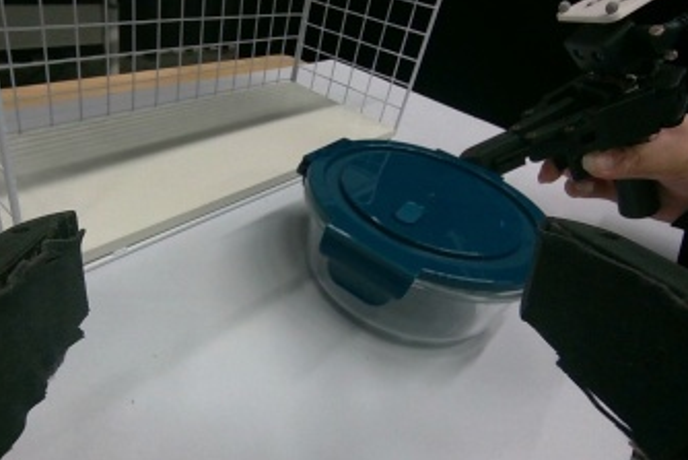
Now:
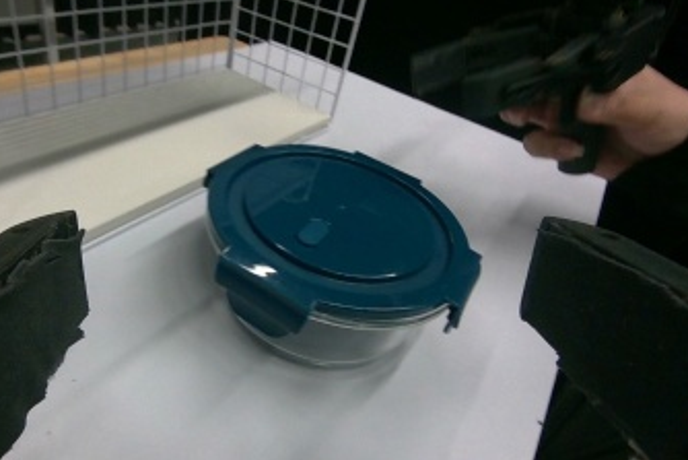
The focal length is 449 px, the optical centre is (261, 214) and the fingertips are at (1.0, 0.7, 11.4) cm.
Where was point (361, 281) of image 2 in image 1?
[458, 257]
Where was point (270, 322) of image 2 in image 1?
[372, 290]
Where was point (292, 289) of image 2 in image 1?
[397, 257]
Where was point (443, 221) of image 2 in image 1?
[530, 214]
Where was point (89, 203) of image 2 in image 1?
[171, 193]
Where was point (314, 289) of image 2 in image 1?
[417, 259]
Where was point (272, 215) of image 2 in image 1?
[369, 197]
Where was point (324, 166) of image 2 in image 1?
[411, 159]
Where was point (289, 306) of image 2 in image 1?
[393, 272]
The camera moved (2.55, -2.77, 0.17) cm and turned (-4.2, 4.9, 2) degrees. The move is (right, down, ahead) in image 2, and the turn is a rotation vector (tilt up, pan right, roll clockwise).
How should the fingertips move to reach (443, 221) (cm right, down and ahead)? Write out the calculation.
Match in image 1: (530, 214)
Lens distortion: small
Without the rotation = (530, 214) rotated by (4.2, -4.9, -2) degrees = (480, 173)
Disparity in y = 173 - 221 = -48 px
Pixels from centre = 173 - 214 = -41 px
Depth = (focal length * move down - pixels from centre * move ahead) / disparity = (449 * (-2.77) - (-41) * 0.17) / (-48) = (-1243.73 - (-6.97)) / (-48) = -1236.76 / (-48) = 25.8 cm
Right of the camera = (x - centre x) * depth / focal length = (443 - 261) * 25.8 / 449 = 10.5 cm
Down from the camera = (y - centre y) * depth / focal length = (221 - 214) * 25.8 / 449 = 0.4 cm
Offset = (right, down, depth) - fingertips = (10.5, 0.4, 25.8) - (1.0, 0.7, 11.4) = (9.5, -0.3, 14.4) cm
Between the fingers? no
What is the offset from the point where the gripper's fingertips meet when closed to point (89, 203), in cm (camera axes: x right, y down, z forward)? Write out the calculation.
Match in image 1: (171, 193)
Lens distortion: small
Without the rotation = (171, 193) rotated by (4.2, -4.9, -2) degrees = (128, 163)
Disparity in y = 163 - 203 = -40 px
Pixels from centre = 163 - 214 = -51 px
Depth = (focal length * move down - pixels from centre * move ahead) / disparity = (449 * (-2.77) - (-51) * 0.17) / (-40) = (-1243.73 - (-8.67)) / (-40) = -1235.06 / (-40) = 30.9 cm
Right of the camera = (x - centre x) * depth / focal length = (89 - 261) * 30.9 / 449 = -11.8 cm
Down from the camera = (y - centre y) * depth / focal length = (203 - 214) * 30.9 / 449 = -0.8 cm
Offset = (right, down, depth) - fingertips = (-11.8, -0.8, 30.9) - (1.0, 0.7, 11.4) = (-12.8, -1.5, 19.5) cm
Between the fingers? no
